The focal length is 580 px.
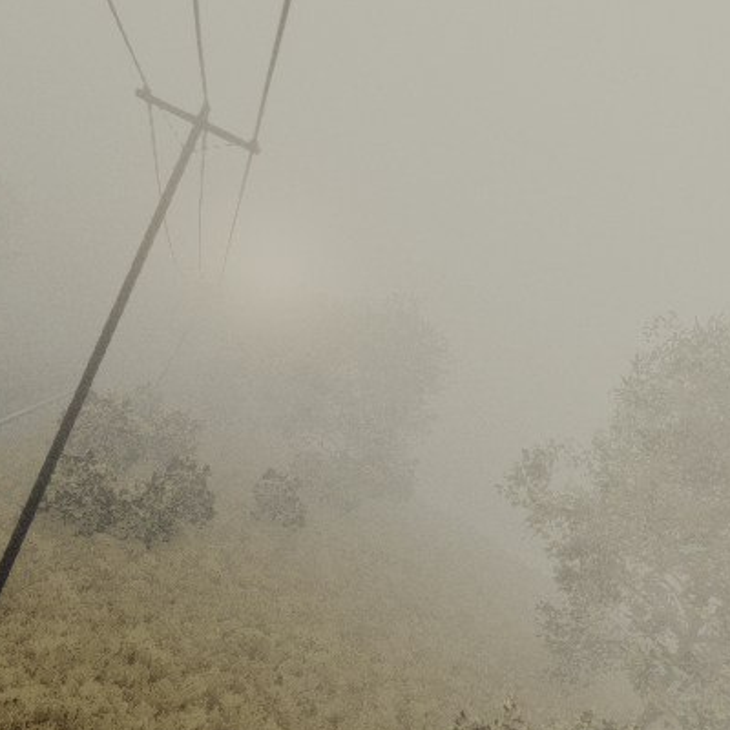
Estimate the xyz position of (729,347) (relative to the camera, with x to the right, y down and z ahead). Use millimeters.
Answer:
(10723, -466, 18886)

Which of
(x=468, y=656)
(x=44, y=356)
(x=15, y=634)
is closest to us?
(x=15, y=634)

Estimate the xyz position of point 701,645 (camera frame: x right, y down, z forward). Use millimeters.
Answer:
(11833, 10067, 22227)

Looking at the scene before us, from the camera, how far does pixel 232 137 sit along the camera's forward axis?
13.1 m

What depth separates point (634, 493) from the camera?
18.1 m

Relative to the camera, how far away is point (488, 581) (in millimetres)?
34963

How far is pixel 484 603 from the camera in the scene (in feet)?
95.9

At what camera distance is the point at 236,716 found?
11.9 m

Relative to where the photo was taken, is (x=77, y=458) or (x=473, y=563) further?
(x=473, y=563)

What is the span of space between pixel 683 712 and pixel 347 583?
1261 centimetres

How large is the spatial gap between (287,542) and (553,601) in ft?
65.5

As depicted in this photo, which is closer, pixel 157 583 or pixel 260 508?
pixel 157 583

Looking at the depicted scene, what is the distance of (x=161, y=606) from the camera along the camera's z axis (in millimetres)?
15329

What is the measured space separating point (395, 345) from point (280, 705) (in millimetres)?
28499

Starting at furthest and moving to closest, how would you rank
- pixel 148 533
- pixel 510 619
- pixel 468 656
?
pixel 510 619 > pixel 468 656 > pixel 148 533

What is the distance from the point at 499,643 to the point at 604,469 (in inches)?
365

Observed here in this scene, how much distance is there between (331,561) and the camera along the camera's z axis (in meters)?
25.7

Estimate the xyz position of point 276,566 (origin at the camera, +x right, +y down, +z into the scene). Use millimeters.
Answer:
(-3672, 8182, 23133)

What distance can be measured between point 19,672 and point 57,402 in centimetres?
2996

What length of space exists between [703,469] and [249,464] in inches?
1215

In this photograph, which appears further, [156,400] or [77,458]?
[156,400]
